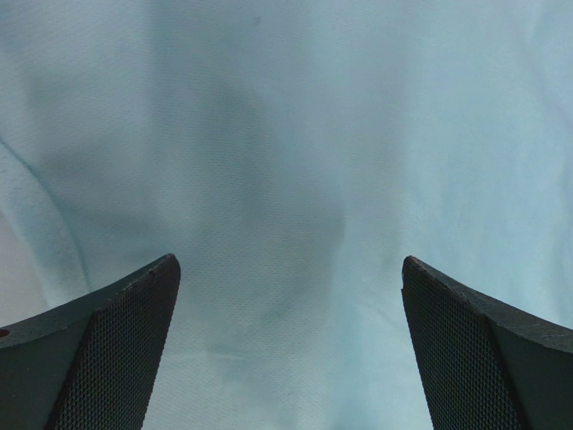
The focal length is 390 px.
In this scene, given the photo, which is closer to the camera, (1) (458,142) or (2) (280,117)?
(2) (280,117)

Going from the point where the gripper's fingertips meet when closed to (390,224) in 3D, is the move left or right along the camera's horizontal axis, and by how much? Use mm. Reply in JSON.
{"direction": "right", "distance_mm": 51}

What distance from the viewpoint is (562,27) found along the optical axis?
0.695 ft

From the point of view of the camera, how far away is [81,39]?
133mm

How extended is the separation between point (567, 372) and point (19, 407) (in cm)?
8.8

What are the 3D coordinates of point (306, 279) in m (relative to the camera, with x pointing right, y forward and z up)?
(0.009, 0.183, -0.030)

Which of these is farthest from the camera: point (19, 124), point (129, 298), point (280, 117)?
point (280, 117)

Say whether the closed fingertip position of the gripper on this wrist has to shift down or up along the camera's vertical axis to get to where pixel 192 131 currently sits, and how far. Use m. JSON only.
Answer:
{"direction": "up", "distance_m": 0.053}

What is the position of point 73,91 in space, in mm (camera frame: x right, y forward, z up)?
(-74, 135, 43)

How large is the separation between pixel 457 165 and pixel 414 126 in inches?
1.39

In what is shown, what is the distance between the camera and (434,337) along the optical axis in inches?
4.53

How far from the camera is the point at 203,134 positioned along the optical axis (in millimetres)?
154

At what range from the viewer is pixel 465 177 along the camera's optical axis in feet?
0.678

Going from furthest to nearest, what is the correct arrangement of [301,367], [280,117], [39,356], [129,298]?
[301,367] > [280,117] > [129,298] > [39,356]

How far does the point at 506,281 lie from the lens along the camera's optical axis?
9.20 inches

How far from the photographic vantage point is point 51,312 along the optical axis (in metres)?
0.092

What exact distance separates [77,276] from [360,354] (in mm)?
140

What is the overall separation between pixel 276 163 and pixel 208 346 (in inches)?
3.37

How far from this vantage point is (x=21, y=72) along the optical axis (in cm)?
12.9

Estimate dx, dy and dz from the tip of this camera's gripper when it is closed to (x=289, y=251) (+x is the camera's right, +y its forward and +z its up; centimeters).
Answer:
(0.0, 2.8, 0.4)

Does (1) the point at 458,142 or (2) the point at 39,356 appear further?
(1) the point at 458,142

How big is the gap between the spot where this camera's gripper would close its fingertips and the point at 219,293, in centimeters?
3.8

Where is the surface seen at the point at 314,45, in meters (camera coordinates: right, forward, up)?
(0.012, 0.163, 0.071)

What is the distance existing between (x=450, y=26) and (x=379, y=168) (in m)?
0.077

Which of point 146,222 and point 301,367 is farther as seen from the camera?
point 301,367

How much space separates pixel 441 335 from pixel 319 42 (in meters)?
0.124

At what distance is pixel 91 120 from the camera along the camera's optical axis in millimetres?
139
